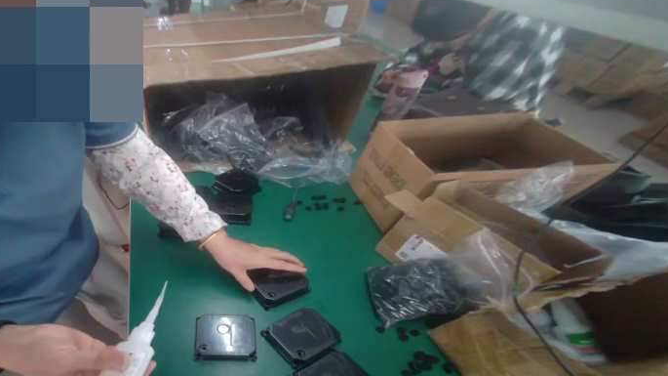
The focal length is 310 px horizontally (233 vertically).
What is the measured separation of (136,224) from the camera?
1.833 ft

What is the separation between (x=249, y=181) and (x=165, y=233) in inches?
10.41

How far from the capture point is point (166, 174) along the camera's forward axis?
40.4cm

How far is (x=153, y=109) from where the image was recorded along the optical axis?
2.706 feet

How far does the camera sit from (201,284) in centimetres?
49.1

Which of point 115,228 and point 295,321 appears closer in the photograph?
point 295,321

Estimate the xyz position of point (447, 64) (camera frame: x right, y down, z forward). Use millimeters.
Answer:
(349, -554, 1533)

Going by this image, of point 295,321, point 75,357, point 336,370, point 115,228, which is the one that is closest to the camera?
point 75,357

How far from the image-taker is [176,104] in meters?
0.847

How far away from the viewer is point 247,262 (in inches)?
18.05

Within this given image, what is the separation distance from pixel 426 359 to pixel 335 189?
50.0 centimetres

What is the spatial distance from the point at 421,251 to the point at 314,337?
0.884 ft

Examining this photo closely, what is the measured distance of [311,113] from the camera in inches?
40.53

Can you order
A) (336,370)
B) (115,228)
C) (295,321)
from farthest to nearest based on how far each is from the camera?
1. (115,228)
2. (295,321)
3. (336,370)

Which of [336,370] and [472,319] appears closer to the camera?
[336,370]

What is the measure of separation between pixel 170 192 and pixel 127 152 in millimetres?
89

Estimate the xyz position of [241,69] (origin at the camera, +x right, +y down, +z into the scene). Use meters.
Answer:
(-0.193, -0.317, 0.703)

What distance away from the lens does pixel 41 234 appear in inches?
9.78

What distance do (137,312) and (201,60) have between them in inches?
28.34

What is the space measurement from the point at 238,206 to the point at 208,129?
0.282 metres

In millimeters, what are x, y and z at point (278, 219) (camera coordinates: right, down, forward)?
(-113, 86, 692)

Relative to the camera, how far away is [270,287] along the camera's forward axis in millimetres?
479
